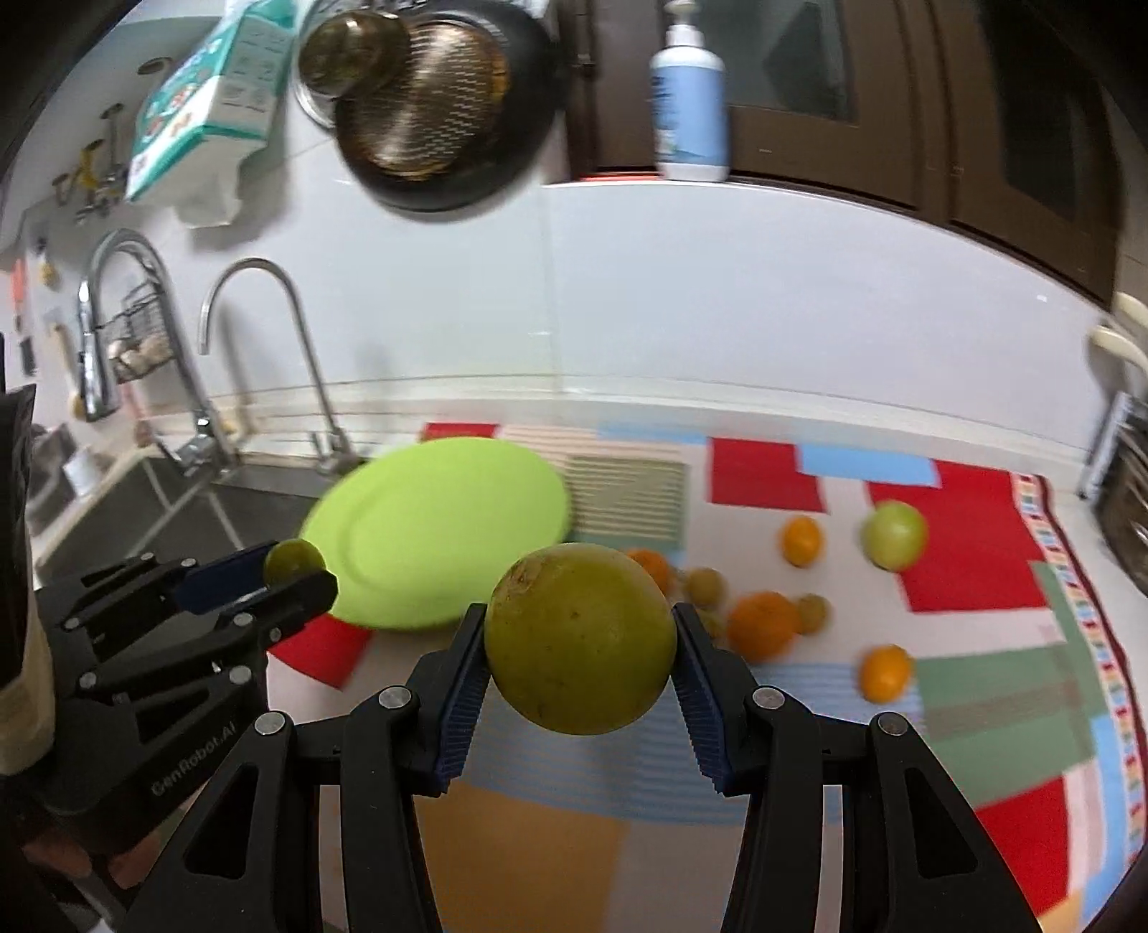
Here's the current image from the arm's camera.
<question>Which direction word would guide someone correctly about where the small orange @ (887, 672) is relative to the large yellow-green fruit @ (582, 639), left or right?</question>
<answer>Right</answer>
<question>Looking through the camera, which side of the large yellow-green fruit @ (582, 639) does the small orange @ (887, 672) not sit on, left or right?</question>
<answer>Left</answer>
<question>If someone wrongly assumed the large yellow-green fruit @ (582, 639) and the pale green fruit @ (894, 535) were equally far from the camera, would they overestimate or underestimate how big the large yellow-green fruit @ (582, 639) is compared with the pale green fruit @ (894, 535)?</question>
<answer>Overestimate</answer>
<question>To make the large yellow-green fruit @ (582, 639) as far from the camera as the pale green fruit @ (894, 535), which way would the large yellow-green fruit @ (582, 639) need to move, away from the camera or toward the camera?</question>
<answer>Away from the camera</answer>
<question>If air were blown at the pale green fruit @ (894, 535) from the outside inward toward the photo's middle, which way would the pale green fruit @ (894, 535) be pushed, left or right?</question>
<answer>Left</answer>
